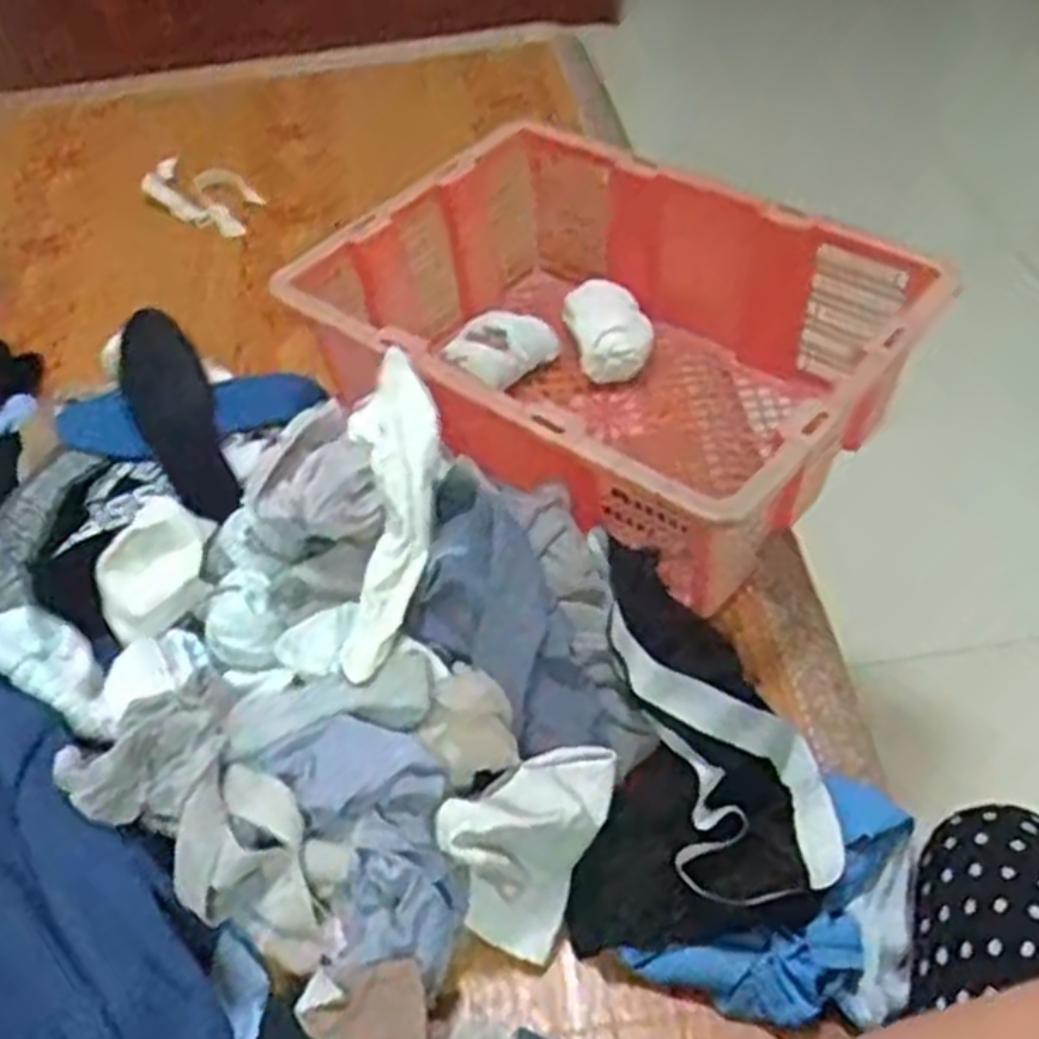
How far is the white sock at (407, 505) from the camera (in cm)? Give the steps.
Endpoints: (393, 345), (384, 661)
Actual size ≈ 22.2 cm
Apparent size = √((393 − 384)² + (661 − 345)²) = 316 px
Focal length ≈ 1050 px
Depth = focal length × actual size / apparent size = 1050 × 22.2 / 316 = 73.8 cm
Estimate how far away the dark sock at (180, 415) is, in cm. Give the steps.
Endpoints: (134, 312), (224, 521)
Actual size ≈ 19.7 cm
Apparent size = √((224 − 134)² + (521 − 312)²) = 228 px
Depth = focal length × actual size / apparent size = 1050 × 19.7 / 228 = 90.7 cm
